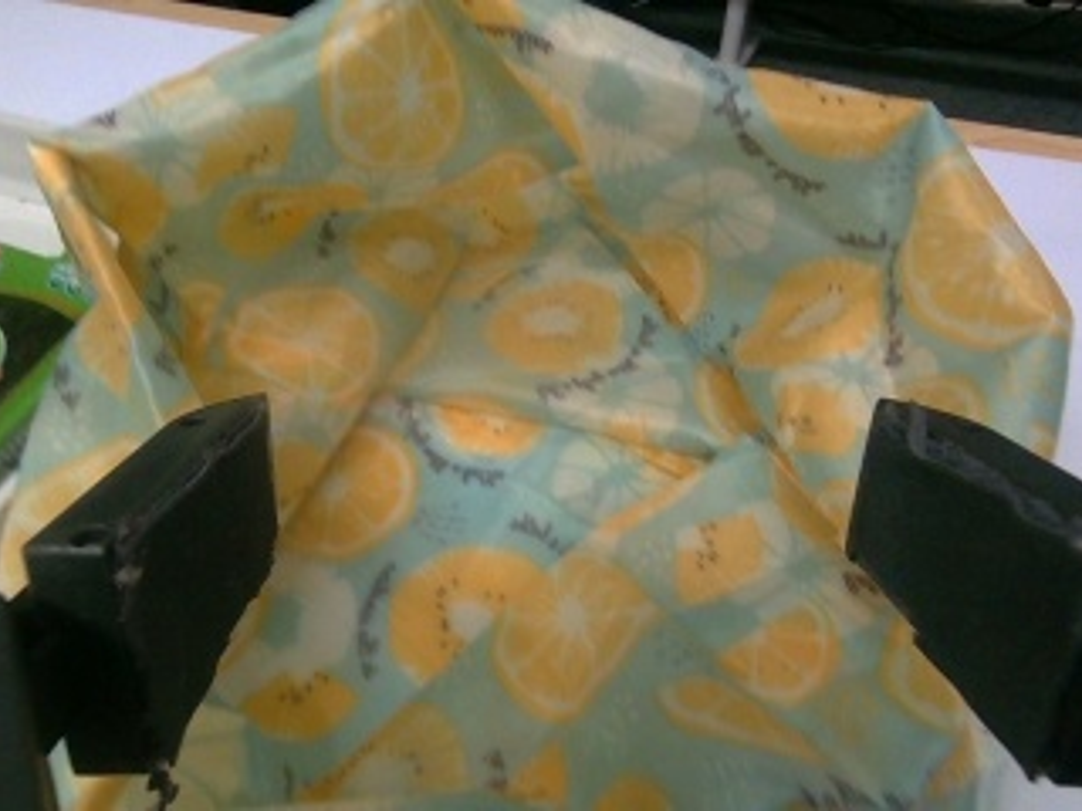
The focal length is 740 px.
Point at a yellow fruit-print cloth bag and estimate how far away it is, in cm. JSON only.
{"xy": [573, 261], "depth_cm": 26.4}
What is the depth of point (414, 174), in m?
0.21
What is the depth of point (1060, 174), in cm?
31.2
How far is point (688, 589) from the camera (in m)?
0.18
